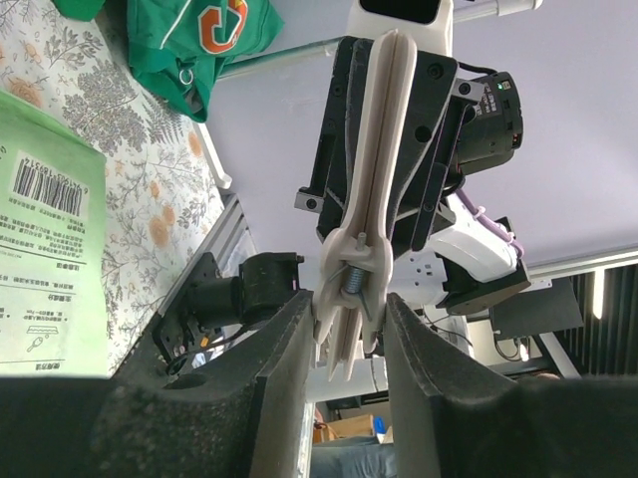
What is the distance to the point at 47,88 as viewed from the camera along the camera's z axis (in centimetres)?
41.0

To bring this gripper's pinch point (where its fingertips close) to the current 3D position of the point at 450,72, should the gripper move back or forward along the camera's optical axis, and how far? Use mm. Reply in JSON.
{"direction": "forward", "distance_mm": 54}

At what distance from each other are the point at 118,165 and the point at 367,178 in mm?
432

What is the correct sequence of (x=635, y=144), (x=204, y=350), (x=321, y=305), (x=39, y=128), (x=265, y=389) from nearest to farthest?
(x=265, y=389), (x=321, y=305), (x=39, y=128), (x=204, y=350), (x=635, y=144)

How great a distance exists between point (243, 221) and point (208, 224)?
0.544ft

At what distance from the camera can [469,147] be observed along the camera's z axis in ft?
0.961

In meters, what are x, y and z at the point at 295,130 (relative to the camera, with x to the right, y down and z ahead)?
(-0.041, -0.196, 0.788)

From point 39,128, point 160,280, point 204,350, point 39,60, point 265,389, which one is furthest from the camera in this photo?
point 204,350

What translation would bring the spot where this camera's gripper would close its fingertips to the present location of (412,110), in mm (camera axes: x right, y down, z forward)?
(34, -82, 52)

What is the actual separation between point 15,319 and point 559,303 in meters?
1.065

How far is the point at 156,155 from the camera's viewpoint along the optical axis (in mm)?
581

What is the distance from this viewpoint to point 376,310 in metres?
0.144

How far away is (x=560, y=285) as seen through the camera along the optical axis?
3.311ft

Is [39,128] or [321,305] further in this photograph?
[39,128]

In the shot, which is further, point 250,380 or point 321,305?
point 321,305

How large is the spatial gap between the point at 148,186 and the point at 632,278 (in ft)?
13.672

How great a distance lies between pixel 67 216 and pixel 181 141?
1.125 ft

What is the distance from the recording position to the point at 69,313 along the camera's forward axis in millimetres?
346

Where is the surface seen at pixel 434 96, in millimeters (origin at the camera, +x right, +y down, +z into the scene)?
(55, -68, 201)

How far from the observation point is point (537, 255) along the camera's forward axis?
2.822ft

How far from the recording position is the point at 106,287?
0.429 metres

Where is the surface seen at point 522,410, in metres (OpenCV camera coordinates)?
(0.016, 0.013, 0.032)

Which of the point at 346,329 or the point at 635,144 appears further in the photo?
the point at 635,144

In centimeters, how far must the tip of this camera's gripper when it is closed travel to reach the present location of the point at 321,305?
1.0

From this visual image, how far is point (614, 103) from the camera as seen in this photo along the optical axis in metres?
0.707

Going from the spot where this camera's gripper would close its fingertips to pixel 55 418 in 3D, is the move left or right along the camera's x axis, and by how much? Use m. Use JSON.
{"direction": "left", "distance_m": 0.030}

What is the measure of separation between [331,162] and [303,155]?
0.593 m
